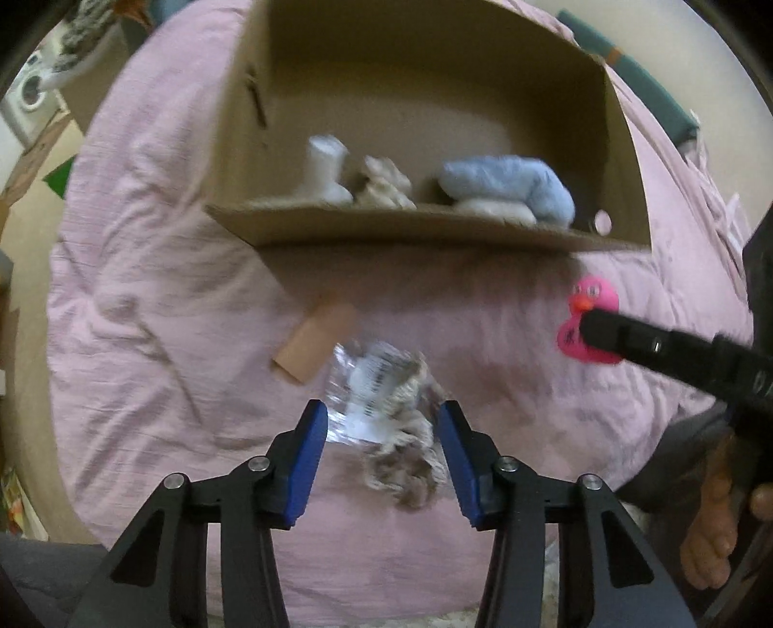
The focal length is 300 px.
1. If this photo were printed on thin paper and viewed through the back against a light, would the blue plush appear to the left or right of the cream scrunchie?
left
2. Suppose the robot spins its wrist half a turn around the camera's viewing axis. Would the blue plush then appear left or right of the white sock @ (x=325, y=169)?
left
